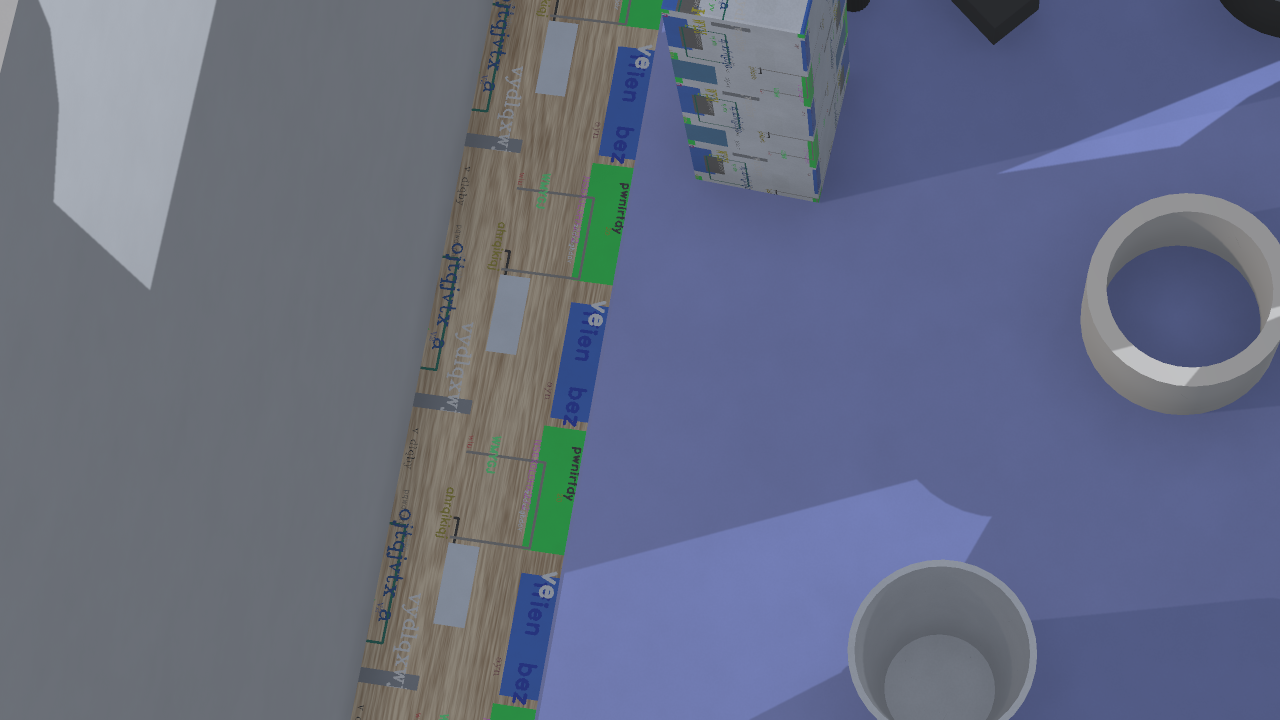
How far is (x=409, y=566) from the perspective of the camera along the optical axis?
219.2 cm

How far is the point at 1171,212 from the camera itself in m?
1.28

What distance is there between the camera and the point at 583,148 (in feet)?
7.49

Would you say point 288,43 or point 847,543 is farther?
point 288,43

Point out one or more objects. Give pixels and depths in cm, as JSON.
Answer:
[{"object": "box", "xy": [760, 89], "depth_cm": 122.8}]

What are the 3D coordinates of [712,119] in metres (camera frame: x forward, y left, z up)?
(1.278, -0.034, 0.112)

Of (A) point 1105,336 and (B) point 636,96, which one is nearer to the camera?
(A) point 1105,336

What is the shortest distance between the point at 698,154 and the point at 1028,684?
31.2cm

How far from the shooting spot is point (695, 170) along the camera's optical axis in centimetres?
135.0

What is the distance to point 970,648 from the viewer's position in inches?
50.31

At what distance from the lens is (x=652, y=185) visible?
53.69 inches

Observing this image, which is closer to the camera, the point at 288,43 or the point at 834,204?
the point at 834,204

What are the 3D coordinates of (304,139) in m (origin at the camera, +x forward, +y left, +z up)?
(1.799, 0.219, 0.144)

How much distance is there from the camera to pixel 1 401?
1.32 meters

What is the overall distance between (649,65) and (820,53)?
107.7 centimetres

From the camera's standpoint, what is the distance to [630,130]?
7.491 ft

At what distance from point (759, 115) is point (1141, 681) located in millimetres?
314

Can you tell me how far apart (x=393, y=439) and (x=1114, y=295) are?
3.136ft
